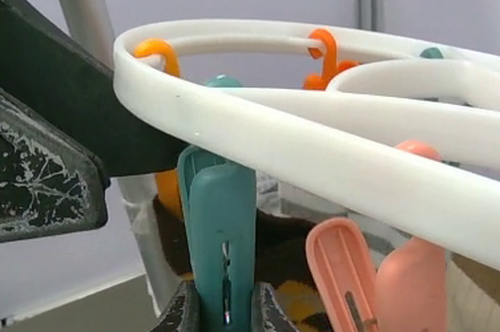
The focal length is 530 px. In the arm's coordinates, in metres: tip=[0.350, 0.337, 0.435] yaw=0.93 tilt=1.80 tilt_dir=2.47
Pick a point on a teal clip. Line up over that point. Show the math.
Teal clip: pixel (218, 186)
Going straight down, the gripper lands at: (228, 292)
Offset right in the image ≈ 0.003 m
Offset up in the image ≈ -0.011 m (measured parallel to the ground, though from here the point appears above the landing spot)
Image right, in the arm's axes = (cos(yaw), sin(yaw)) = (cos(0.93), sin(0.93)) = (0.598, 0.802)
Image up, in the arm's axes = (-sin(yaw), cos(yaw)) = (-0.802, 0.598)
Move = offset right * image right + offset up * image up = 0.003 * (0.598, 0.802) + (-0.011) * (-0.802, 0.598) = (0.011, -0.004) m
Goal = tip + move = (0.350, 0.337) + (0.011, -0.004) = (0.361, 0.333) m
Distance to move = sqrt(0.011^2 + (-0.004)^2) = 0.012 m
Lined up before moving (within 0.02 m)? 0.012 < 0.02, so yes
